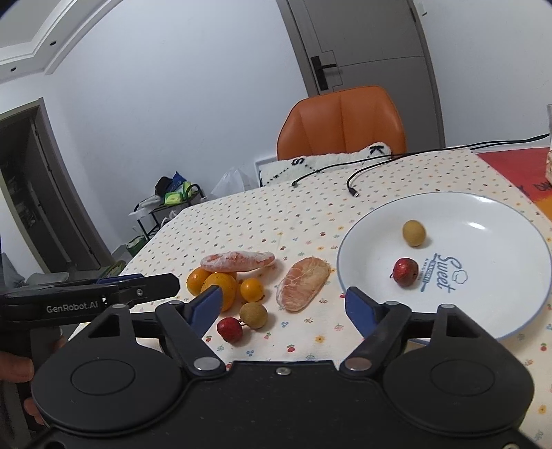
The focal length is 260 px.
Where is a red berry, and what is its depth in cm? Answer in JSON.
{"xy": [230, 330], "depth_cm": 21.5}
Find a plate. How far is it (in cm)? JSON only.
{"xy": [496, 221], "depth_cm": 20.3}
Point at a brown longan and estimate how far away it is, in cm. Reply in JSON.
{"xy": [254, 315], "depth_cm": 22.4}
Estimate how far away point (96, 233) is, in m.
2.203
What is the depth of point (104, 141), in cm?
187.3
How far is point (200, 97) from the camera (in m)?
1.612
